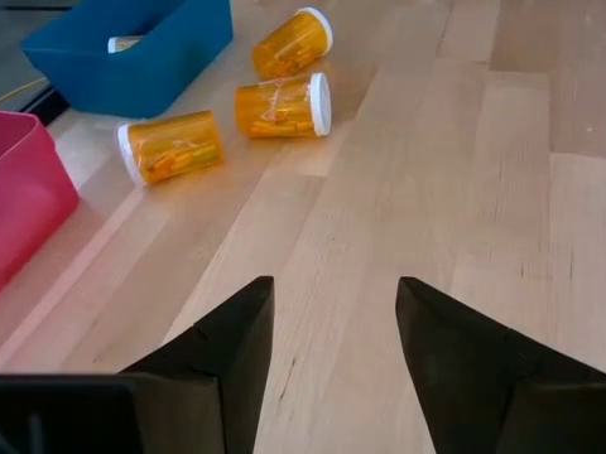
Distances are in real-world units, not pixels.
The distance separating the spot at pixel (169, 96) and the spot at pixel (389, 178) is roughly 8.8 in.
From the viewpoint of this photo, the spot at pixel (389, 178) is 11.5 in away.
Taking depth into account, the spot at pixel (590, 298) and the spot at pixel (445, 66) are 9.9 in apart.
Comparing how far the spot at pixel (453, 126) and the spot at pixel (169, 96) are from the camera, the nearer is the spot at pixel (453, 126).
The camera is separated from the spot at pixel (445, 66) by 15.0 in.
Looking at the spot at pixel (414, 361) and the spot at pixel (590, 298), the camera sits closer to the spot at pixel (414, 361).
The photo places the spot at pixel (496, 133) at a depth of 12.2 in.
